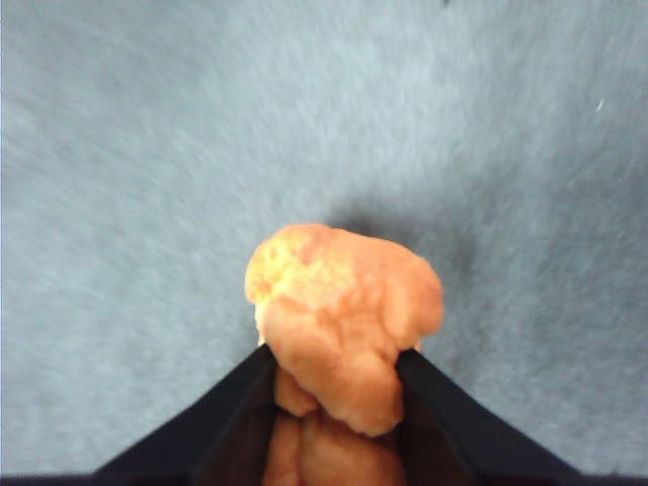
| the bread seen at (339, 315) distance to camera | 9.8cm |
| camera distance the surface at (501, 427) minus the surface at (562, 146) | -7.4cm |
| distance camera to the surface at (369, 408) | 9.3cm |
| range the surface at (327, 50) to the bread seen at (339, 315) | 10.5cm |
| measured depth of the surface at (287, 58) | 16.2cm |
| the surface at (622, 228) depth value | 14.7cm |
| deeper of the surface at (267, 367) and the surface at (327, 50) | the surface at (327, 50) |
